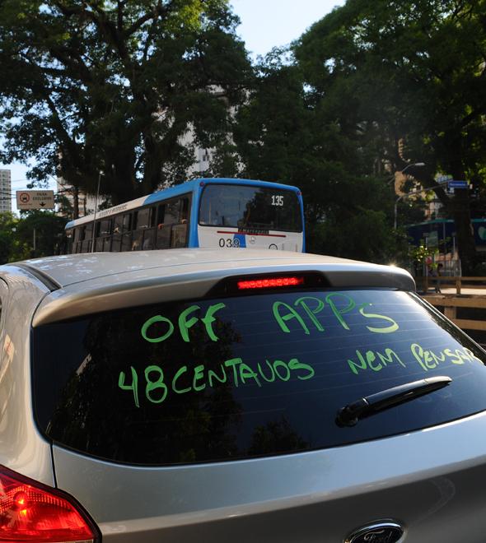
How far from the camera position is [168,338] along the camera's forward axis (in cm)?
161

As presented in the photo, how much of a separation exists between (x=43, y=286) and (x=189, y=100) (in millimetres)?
23208

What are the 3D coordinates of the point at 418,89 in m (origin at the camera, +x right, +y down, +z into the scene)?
(8.75, -9.08, 31.08)

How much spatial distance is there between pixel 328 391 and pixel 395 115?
1276 inches

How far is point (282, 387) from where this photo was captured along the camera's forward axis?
1.60m

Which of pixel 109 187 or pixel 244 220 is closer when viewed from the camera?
pixel 244 220

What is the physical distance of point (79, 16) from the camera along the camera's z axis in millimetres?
27359

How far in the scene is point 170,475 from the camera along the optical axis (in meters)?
1.39

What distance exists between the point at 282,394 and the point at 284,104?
87.1ft

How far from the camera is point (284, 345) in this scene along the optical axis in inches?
66.7

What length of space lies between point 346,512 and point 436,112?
32.5 metres

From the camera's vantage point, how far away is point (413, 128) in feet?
103

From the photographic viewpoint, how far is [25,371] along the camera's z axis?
1.59 metres

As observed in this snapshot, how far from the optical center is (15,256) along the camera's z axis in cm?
5372

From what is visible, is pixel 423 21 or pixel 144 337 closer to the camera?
pixel 144 337

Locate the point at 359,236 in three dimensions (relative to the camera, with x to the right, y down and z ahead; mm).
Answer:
(5469, -1642, 29312)

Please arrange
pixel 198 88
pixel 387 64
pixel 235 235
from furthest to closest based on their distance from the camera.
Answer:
pixel 387 64 > pixel 198 88 > pixel 235 235

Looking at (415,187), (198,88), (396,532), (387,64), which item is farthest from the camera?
(415,187)

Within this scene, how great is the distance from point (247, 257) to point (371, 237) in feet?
91.7

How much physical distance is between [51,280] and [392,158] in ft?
115

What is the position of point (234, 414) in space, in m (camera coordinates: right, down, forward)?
(-0.02, 0.35, 1.53)

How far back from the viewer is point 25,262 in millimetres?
2674

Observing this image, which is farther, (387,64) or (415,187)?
(415,187)
